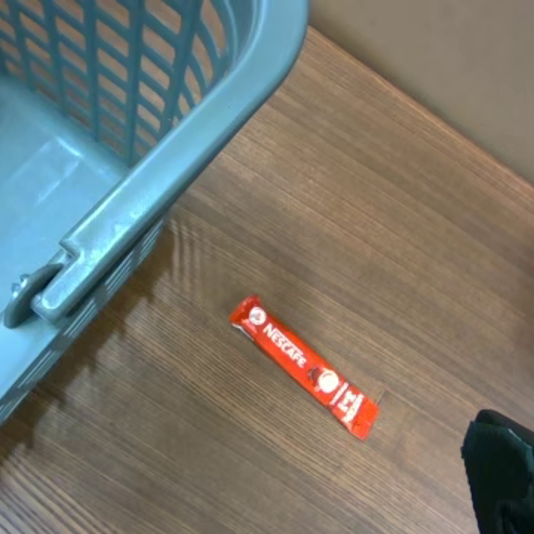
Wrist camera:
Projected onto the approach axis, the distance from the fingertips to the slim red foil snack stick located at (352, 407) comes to 25.1 cm.
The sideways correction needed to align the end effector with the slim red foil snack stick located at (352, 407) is 10.6 cm to the right.
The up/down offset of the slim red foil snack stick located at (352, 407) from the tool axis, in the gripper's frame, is 22.0 cm down.
